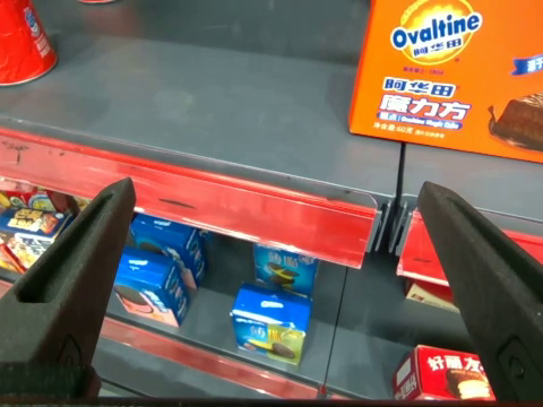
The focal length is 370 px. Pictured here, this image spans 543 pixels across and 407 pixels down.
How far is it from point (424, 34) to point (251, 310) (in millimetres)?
404

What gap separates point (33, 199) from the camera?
0.658 m

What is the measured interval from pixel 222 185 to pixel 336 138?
8.5cm

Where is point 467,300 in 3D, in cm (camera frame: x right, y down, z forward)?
(5.0, 2.5, 9.7)

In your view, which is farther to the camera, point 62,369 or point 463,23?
point 463,23

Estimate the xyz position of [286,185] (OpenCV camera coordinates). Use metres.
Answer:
(0.010, -0.011, 0.236)

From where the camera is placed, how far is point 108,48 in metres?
0.351

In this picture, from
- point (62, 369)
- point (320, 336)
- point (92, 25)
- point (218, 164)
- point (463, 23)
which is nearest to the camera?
point (62, 369)

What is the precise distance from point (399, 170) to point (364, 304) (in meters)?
0.454

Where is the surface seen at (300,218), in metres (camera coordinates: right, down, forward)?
(0.018, 0.010, 0.236)

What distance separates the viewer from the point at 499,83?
8.04 inches

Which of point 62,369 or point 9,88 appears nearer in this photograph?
point 62,369

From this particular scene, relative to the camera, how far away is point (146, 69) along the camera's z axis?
0.322m

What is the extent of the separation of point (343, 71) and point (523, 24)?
5.69 inches

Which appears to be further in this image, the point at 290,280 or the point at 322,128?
the point at 290,280

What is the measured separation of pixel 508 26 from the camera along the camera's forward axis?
0.184m

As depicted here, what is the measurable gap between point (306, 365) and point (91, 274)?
56.3cm

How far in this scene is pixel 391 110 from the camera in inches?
9.14

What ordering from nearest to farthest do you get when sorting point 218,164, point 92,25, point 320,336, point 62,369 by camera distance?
point 62,369 → point 218,164 → point 92,25 → point 320,336

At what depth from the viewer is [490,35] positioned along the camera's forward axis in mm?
189

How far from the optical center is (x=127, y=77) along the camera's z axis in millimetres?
315

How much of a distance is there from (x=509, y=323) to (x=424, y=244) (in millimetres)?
143

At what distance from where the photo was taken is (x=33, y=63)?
1.009 ft
